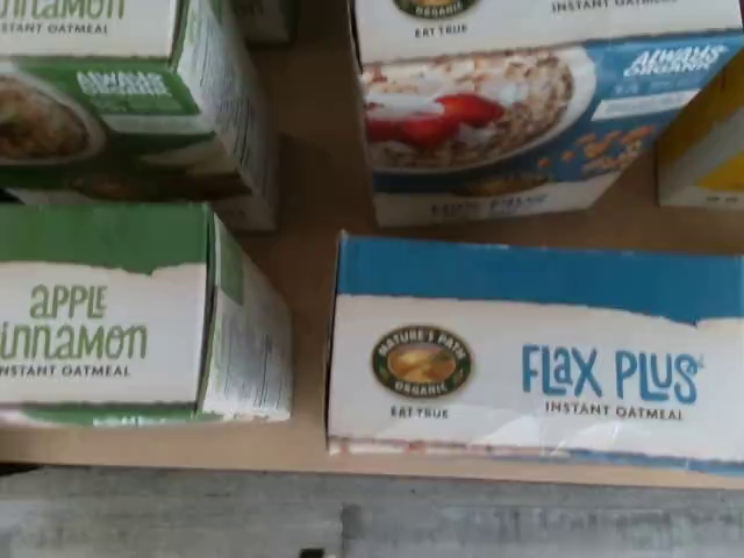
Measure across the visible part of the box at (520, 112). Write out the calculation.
Actual size ≈ 12.4 cm
Edge pixels: (364, 112), (677, 112)
Size in the image = 677 − 364 = 313 px
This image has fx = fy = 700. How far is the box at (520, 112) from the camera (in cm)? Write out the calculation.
Depth = focal length × actual size / size in the image = 700 × 12.4 / 313 = 27.7 cm
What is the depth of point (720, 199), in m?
0.40
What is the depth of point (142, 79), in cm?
23.0
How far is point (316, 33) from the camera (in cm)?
44.4
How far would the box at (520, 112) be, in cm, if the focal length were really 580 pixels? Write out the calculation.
Depth = focal length × actual size / size in the image = 580 × 12.4 / 313 = 23.0 cm
